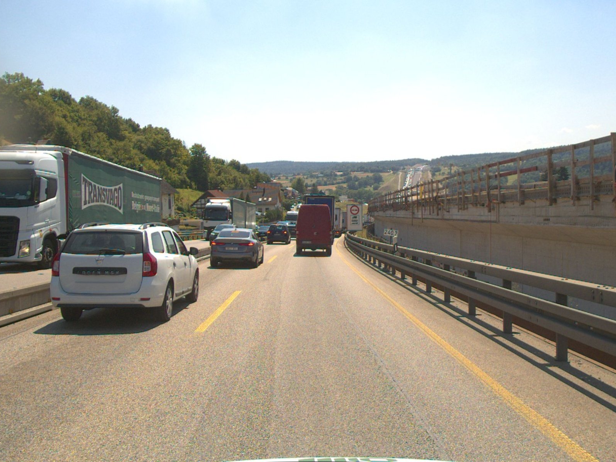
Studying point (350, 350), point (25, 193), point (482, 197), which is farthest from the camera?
point (482, 197)

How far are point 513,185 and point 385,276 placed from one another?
6720 millimetres

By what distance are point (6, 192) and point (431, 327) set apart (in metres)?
18.2

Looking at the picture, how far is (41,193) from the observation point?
21.5 meters

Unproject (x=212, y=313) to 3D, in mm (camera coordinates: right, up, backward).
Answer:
(-1702, -1405, -11135)

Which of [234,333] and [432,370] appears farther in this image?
[234,333]

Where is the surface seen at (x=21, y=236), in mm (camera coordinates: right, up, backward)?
(-9462, -188, -20664)

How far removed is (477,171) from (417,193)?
15363mm

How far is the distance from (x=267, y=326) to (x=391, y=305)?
358 cm

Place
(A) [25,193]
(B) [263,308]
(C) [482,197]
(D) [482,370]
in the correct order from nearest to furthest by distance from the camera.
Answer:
(D) [482,370] → (B) [263,308] → (A) [25,193] → (C) [482,197]

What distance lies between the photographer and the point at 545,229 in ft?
69.8

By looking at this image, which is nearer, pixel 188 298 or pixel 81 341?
pixel 81 341

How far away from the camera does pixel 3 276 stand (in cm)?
1849

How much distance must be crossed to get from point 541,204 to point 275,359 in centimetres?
1592

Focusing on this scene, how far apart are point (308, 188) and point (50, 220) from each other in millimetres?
33698

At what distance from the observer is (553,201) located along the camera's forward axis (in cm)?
1954

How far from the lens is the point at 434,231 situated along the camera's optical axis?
4270 cm

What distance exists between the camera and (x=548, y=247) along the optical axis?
22.8 meters

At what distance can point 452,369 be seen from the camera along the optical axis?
22.5ft

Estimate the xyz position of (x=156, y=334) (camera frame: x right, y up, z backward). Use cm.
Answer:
(-218, -142, -900)

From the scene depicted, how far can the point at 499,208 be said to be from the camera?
81.8 ft

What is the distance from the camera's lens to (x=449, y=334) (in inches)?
360

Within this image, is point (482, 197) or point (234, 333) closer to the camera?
point (234, 333)
